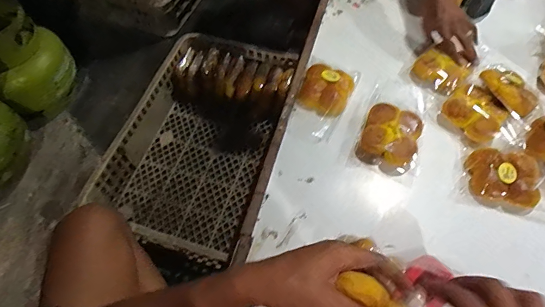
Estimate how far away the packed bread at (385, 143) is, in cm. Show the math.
Edge pixels: (409, 110), (386, 173)
Real size ≈ 13.3 cm
Size in pixels = sqrt((409 - 386)^2 + (173 - 110)^2) = 67 px
Focal length ≈ 370 px
Distance from the camera = focal length * real size / size in pixels = 370 * 13.3 / 67 = 73.4 cm
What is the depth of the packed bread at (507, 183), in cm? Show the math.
Edge pixels: (464, 171), (541, 171)
Real size ≈ 14.0 cm
Size in pixels = 541 - 464 = 77 px
Distance from the camera = focal length * real size / size in pixels = 370 * 14.0 / 77 = 67.3 cm
